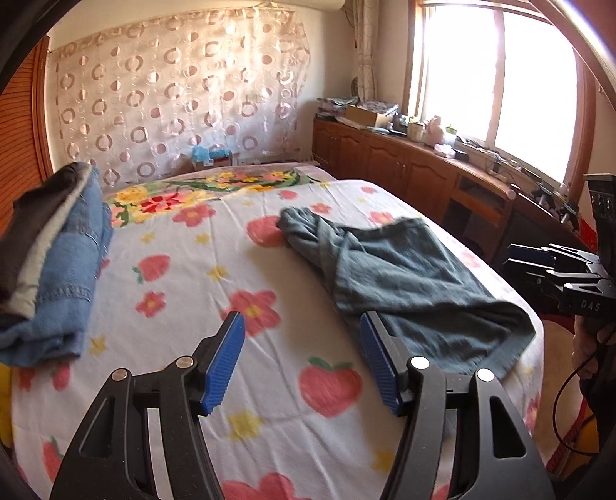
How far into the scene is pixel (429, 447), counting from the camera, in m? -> 0.040
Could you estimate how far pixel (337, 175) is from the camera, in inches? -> 72.1
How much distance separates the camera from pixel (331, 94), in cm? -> 174.4
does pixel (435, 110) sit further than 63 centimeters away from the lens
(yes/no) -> Yes
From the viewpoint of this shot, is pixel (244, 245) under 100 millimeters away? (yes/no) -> No
